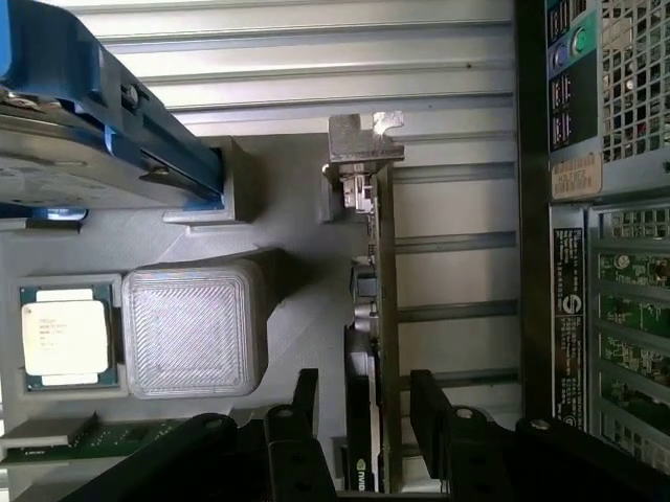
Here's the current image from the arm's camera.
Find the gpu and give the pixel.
(373, 282)
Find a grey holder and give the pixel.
(293, 261)
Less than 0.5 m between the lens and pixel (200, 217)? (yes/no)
Yes
